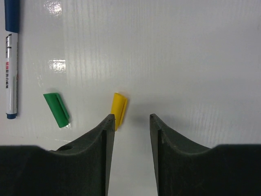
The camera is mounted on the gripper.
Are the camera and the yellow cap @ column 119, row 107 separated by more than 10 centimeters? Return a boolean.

True

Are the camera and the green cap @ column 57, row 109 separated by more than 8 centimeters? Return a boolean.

True

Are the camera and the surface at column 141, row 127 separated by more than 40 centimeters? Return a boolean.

False

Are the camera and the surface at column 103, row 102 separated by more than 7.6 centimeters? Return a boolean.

True

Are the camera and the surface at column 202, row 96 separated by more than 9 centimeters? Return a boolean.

True

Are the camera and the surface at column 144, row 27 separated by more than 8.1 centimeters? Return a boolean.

True

